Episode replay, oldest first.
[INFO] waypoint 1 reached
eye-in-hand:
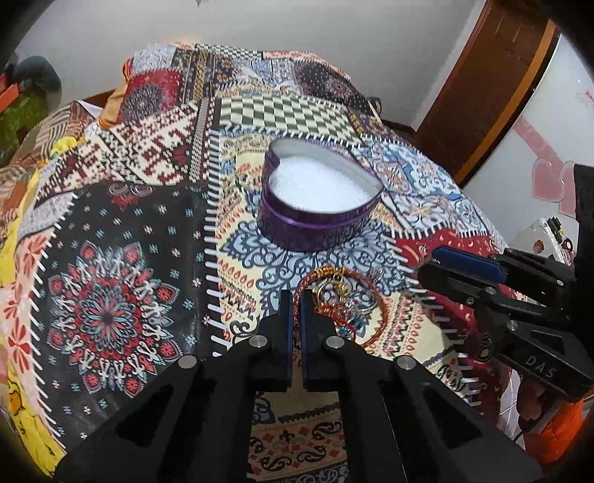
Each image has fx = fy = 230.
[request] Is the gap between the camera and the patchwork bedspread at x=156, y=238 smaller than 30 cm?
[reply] yes
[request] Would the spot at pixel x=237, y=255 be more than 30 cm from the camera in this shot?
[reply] no
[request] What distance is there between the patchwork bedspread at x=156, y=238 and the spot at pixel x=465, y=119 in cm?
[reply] roughly 211.0 cm
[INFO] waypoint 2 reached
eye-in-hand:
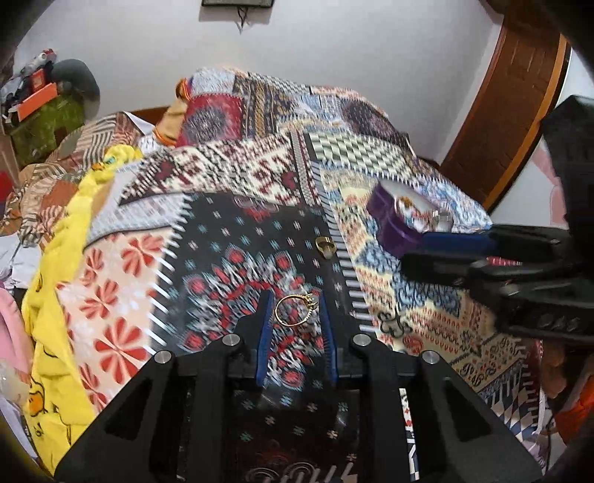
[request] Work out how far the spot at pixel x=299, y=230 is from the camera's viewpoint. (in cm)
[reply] roughly 20.4 cm
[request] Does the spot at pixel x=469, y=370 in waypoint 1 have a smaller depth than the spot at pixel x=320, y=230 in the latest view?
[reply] yes
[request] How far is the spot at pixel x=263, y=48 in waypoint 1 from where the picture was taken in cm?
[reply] roughly 101.8 cm
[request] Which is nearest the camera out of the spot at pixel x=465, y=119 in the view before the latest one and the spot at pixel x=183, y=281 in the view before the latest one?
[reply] the spot at pixel x=183, y=281 in the view before the latest one
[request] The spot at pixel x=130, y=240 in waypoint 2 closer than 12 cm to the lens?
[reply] no
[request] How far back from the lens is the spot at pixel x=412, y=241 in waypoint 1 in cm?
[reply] roughly 19.0 cm
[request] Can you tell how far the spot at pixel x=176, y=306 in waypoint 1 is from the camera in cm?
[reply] roughly 12.3 cm
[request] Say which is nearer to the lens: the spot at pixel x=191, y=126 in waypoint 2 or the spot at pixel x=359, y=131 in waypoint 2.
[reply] the spot at pixel x=191, y=126 in waypoint 2
